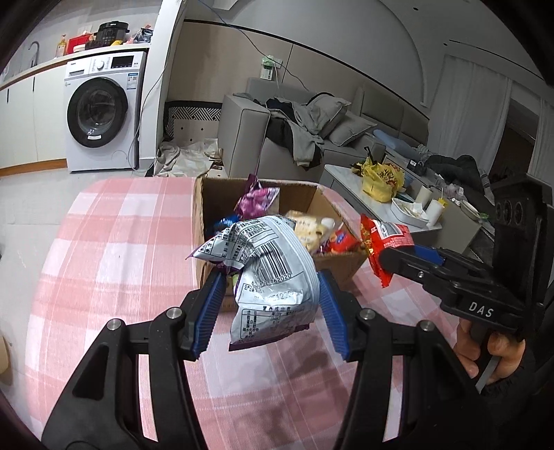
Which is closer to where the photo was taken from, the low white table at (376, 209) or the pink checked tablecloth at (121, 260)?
The pink checked tablecloth, it seems.

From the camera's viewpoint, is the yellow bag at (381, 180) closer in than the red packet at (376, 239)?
No.

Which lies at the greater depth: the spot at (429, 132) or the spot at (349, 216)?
That would be the spot at (429, 132).

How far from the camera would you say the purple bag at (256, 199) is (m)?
Roughly 0.263m from the viewpoint.

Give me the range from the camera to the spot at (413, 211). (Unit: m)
Its depth is about 0.860m.

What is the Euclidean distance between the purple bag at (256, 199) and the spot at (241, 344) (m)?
About 0.186m.

